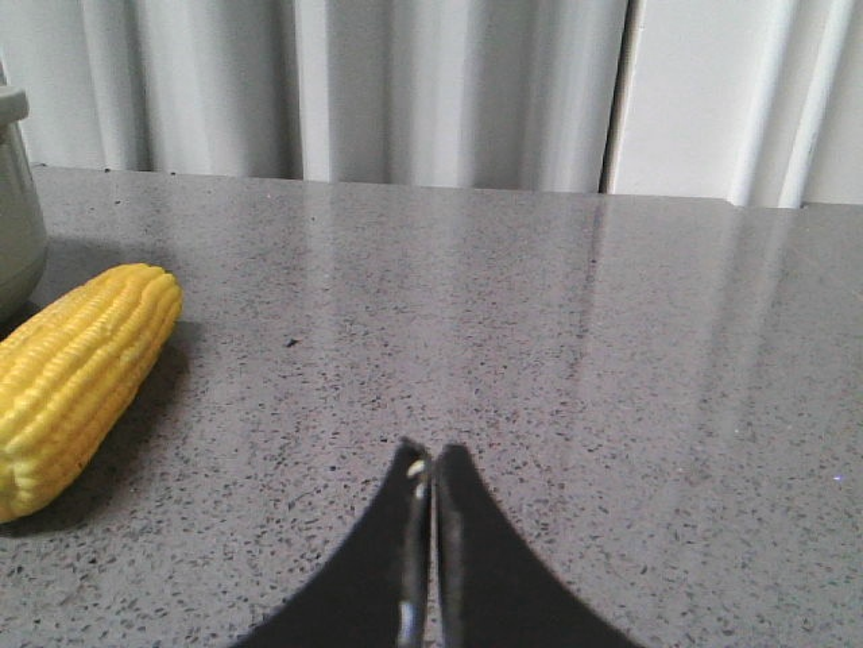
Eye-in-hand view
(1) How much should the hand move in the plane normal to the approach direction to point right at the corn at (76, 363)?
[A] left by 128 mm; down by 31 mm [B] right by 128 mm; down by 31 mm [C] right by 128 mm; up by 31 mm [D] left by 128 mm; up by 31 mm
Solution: [A]
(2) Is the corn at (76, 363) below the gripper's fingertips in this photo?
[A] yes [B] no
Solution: [B]
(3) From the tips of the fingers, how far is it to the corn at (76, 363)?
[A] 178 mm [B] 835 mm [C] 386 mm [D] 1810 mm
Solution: [A]
